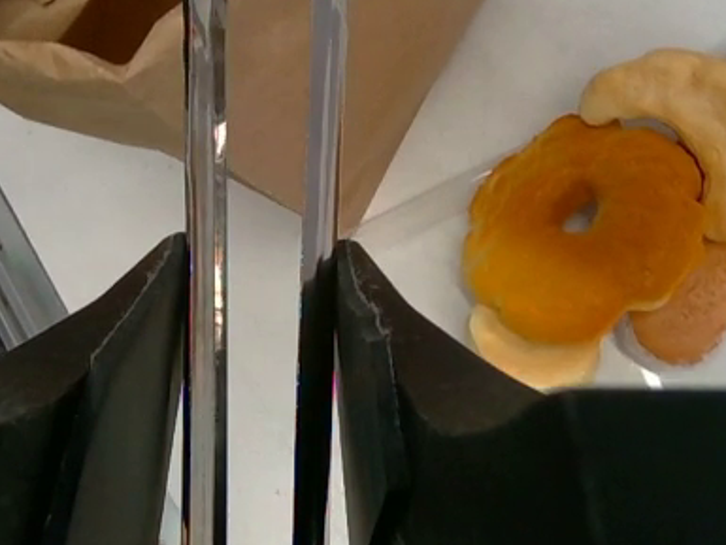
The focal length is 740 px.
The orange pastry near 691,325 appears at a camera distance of 0.401 meters.
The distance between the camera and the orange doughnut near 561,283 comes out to 0.387 meters.
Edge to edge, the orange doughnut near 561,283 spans 0.126 meters.
